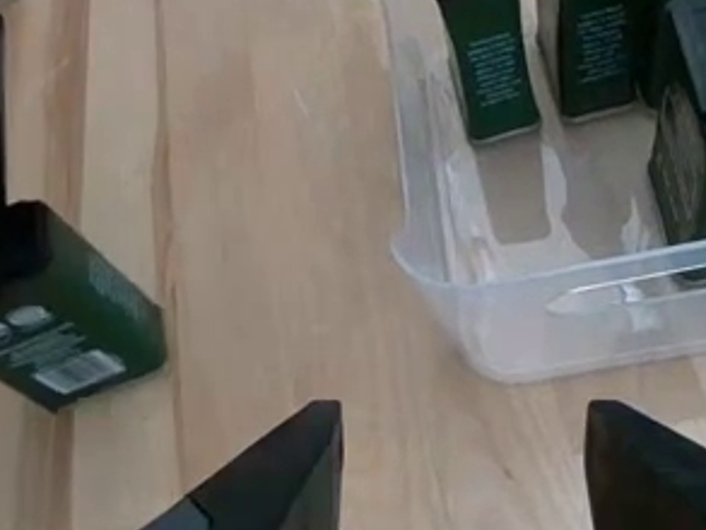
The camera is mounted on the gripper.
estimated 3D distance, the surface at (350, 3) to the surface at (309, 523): 14.6 inches
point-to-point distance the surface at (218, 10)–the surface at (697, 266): 12.5 inches
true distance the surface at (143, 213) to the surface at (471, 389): 7.2 inches
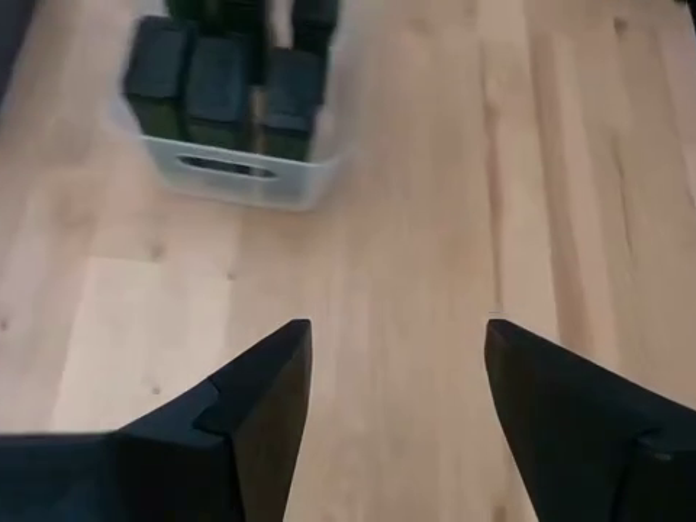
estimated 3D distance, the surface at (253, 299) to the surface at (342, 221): 3.4 inches
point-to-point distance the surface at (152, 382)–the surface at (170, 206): 4.7 inches
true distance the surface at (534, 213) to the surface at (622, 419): 13.1 inches
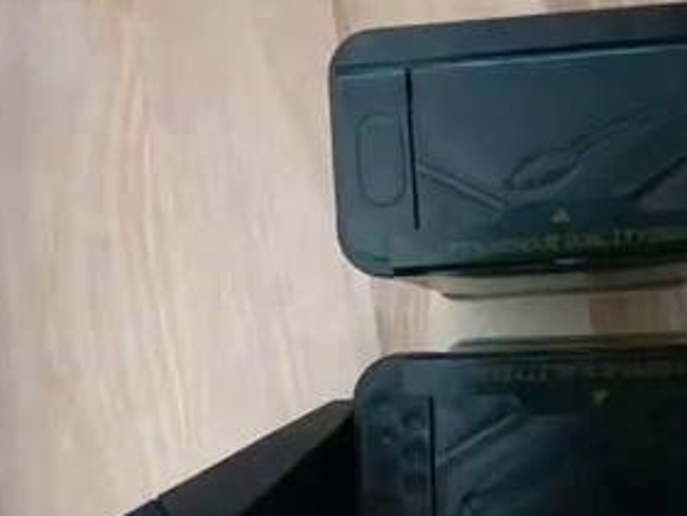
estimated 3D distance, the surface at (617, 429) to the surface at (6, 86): 6.7 inches
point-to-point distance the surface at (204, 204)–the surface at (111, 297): 1.2 inches
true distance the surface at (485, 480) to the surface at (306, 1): 5.2 inches
